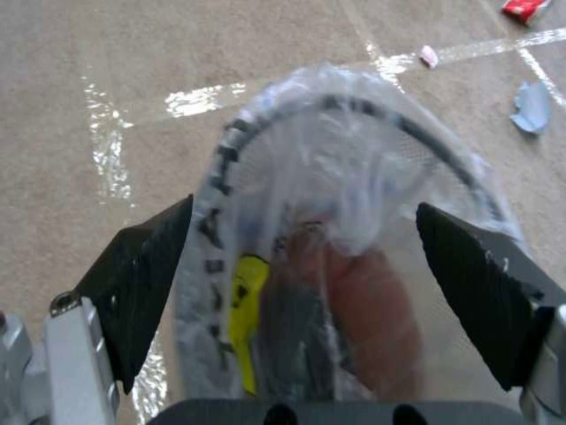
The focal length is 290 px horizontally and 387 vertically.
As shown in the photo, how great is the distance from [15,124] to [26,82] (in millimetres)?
66

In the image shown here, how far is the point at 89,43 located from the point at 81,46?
1.4cm

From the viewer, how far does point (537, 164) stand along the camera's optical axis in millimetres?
689

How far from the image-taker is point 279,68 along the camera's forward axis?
1.979 ft

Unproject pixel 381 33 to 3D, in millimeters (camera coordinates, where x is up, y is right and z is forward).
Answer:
(346, 251, 739)

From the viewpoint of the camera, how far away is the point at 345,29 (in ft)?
2.33

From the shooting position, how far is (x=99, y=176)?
432mm

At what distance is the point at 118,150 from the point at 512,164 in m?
0.82

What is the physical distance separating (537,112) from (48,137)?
3.599ft

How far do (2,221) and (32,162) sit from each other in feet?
0.25

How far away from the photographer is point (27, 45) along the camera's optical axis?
492mm

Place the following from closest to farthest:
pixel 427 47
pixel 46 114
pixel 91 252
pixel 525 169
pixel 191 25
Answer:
pixel 91 252
pixel 46 114
pixel 191 25
pixel 525 169
pixel 427 47

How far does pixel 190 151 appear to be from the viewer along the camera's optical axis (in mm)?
476

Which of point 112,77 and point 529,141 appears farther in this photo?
point 529,141

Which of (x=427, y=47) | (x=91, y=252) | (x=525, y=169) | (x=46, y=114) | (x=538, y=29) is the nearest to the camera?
(x=91, y=252)

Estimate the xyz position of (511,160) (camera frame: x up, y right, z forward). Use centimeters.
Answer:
(9.3, 53.4, 67.2)

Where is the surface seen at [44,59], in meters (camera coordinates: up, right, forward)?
(0.197, -0.410, 0.488)

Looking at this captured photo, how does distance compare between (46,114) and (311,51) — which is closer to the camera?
(46,114)

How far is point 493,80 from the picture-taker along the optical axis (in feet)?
2.57

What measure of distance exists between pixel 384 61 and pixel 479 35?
395 millimetres

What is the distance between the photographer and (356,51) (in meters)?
0.69

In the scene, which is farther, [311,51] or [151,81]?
[311,51]

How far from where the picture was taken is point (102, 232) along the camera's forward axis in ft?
1.32
